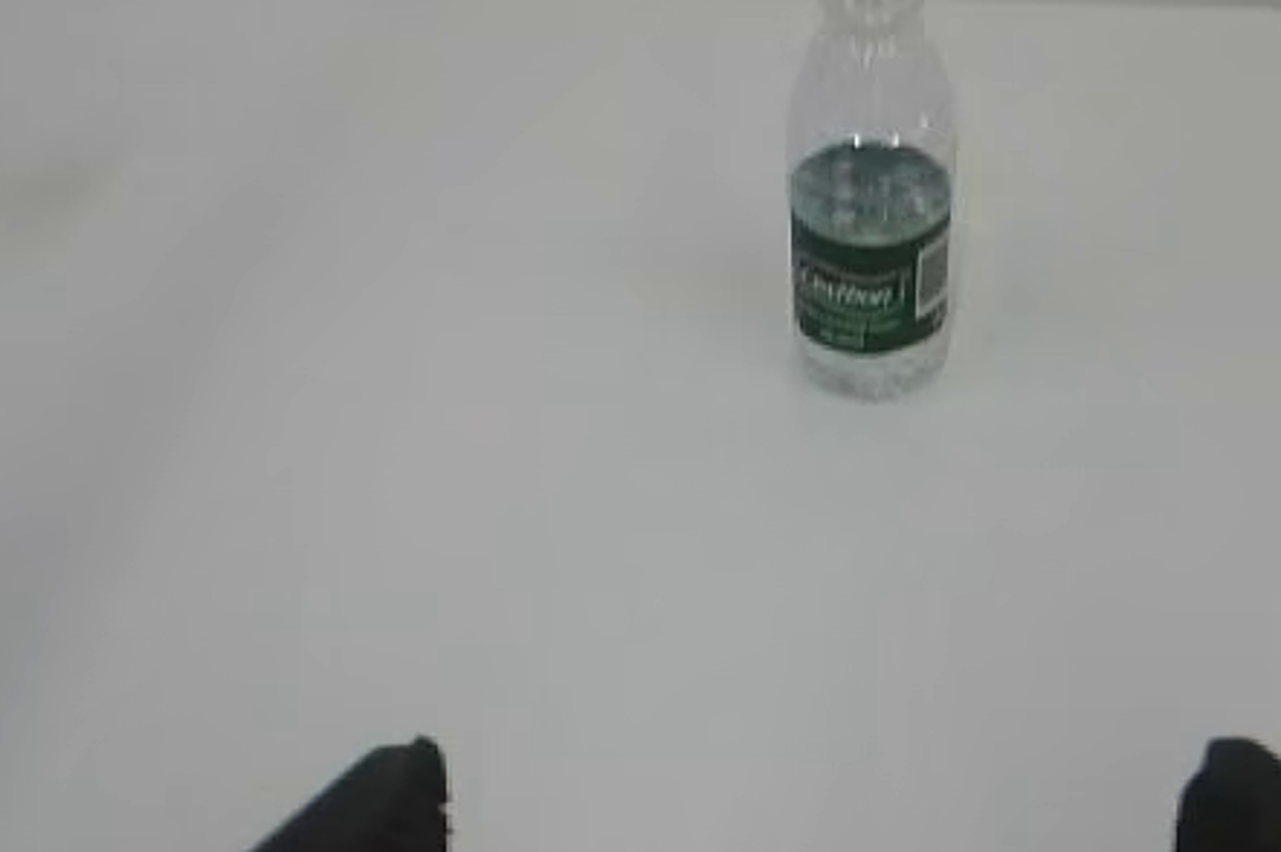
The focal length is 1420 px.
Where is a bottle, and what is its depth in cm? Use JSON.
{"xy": [870, 108], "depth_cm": 45.6}
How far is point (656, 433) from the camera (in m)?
0.54
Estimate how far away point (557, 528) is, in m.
0.50
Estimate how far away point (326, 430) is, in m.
0.54
